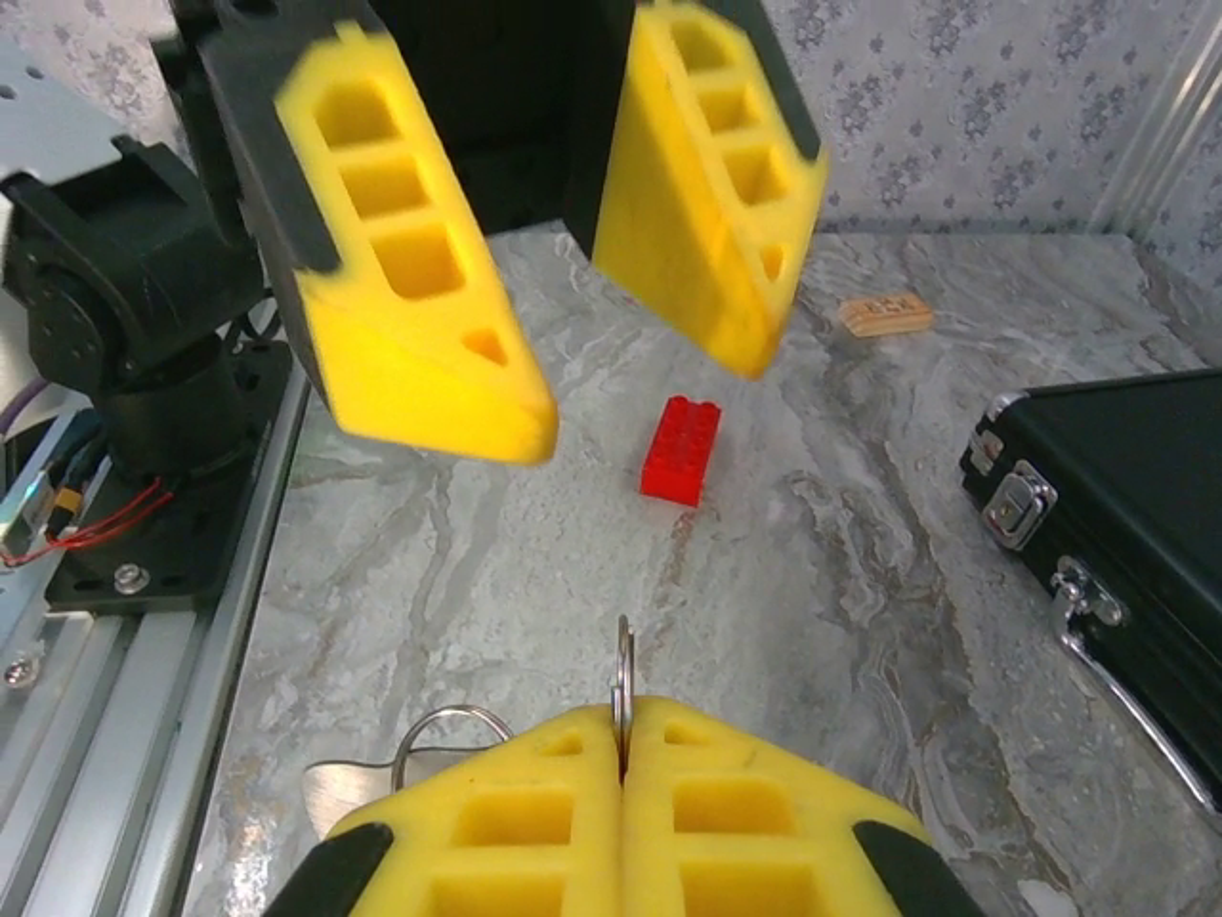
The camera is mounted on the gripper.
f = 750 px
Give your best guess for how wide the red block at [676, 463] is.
Roughly 1.2 in.
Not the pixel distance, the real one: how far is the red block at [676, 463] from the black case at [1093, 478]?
About 7.5 in apart.
